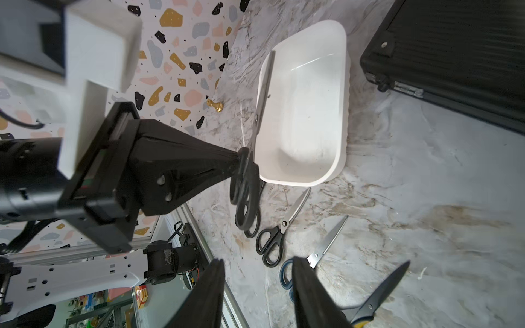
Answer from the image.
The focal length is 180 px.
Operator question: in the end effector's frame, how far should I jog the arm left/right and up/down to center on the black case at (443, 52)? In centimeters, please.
19.2 centimeters to the right; 9.8 centimeters up
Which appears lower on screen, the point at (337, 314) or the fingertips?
the point at (337, 314)
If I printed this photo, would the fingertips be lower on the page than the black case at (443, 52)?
yes
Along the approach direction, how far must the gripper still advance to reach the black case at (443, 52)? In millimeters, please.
approx. 158 millimeters
